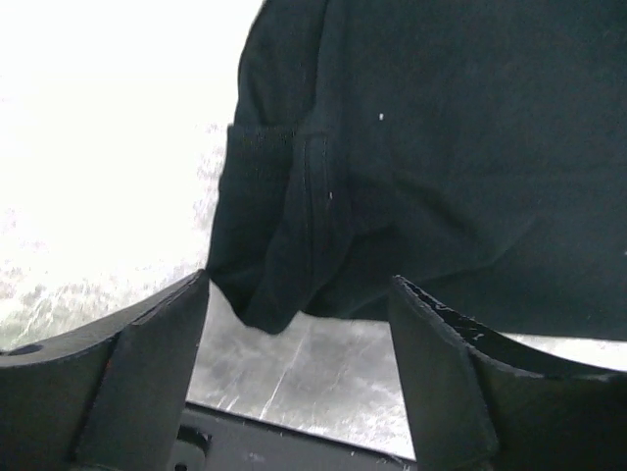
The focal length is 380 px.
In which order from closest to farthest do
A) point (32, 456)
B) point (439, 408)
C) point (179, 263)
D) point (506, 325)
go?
point (32, 456)
point (439, 408)
point (179, 263)
point (506, 325)

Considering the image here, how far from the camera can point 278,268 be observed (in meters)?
0.170

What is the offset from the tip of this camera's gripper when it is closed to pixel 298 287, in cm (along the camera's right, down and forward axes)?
(0.0, 0.4, 2.2)

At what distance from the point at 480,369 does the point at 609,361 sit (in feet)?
0.655

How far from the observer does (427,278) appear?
180mm

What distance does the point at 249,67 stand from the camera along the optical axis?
152 millimetres

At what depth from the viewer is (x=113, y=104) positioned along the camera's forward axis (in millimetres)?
151

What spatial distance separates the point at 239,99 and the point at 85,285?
10.6 cm

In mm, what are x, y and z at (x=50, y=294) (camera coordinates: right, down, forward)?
(-116, 25, 168)

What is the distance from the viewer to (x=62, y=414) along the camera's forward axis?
0.064 metres

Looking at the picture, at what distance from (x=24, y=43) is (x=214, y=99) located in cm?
7.2

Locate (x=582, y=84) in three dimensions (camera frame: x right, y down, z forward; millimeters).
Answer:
(118, -67, 166)

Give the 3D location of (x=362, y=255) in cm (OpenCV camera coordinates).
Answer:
(2.3, 0.8, 17.6)

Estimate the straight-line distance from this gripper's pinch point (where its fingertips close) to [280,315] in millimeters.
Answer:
34

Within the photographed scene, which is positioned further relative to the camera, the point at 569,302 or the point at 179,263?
the point at 569,302

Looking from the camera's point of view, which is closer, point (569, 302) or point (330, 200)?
point (330, 200)

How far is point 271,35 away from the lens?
149 millimetres

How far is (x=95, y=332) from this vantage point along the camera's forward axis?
0.286 ft

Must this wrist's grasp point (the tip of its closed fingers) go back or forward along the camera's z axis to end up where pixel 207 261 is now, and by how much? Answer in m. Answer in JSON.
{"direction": "forward", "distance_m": 0.022}

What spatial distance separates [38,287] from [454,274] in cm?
18.9

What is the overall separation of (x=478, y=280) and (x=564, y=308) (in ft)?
0.168

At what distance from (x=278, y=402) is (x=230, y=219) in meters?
0.098

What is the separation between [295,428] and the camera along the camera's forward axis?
0.199m

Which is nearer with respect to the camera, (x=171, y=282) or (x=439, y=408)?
(x=439, y=408)

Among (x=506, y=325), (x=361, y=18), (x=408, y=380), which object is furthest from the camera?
(x=506, y=325)

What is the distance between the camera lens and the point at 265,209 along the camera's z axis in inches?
6.47

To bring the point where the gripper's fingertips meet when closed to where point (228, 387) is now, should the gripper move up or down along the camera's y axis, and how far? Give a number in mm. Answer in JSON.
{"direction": "down", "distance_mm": 56}
